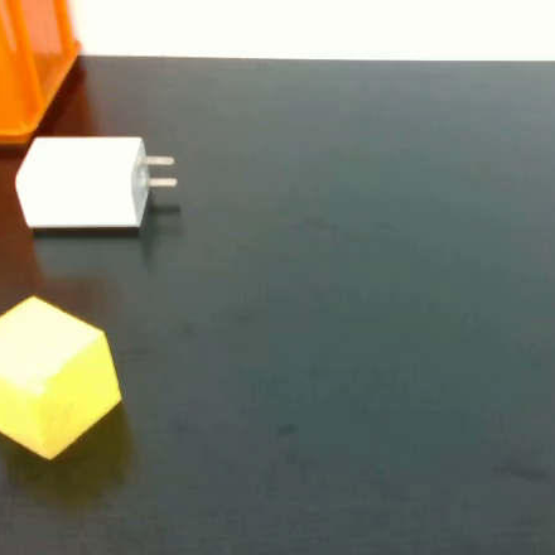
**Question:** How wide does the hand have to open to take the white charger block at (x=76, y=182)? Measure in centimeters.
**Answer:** 4.6 centimeters

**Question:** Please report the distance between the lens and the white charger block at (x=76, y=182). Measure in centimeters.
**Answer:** Maybe 35.9 centimeters.

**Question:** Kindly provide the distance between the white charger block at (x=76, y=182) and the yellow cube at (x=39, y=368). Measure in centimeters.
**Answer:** roughly 13.5 centimeters

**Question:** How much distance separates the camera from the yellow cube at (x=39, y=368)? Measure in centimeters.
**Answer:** Around 25.5 centimeters.

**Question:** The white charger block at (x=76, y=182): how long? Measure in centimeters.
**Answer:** Approximately 7.5 centimeters.

